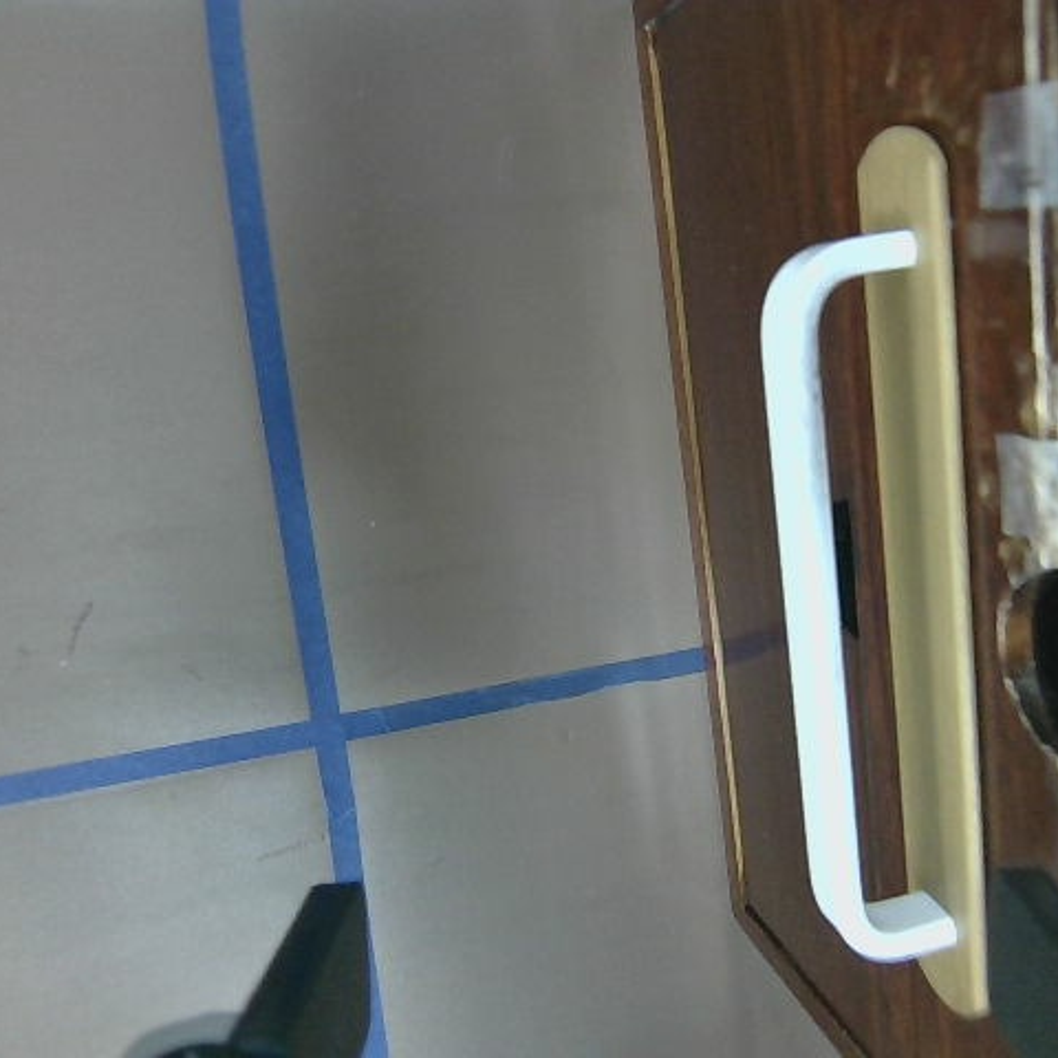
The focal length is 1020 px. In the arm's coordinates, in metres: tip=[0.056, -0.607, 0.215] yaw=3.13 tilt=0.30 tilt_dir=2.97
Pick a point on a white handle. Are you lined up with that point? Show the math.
White handle: pixel (902, 926)
Going straight down, the gripper lands at: (456, 608)
Gap right in the picture ~ 0.078 m
Gap up in the picture ~ -0.049 m
Picture right, in the arm's axes = (cos(yaw), sin(yaw)) = (cos(3.13), sin(3.13)) = (-1.000, 0.012)
Picture up, in the arm's axes = (-sin(yaw), cos(yaw)) = (-0.012, -1.000)
Move = gap right * picture right + gap up * picture up = 0.078 * (-1.000, 0.012) + (-0.049) * (-0.012, -1.000) = (-0.077, 0.050) m
Goal = tip + move = (0.056, -0.607) + (-0.077, 0.050) = (-0.021, -0.557) m
Length of the move = sqrt((-0.077)**2 + 0.050**2) = 0.092 m
Lined up (within 0.02 m)? 0.092 >= 0.02, so no
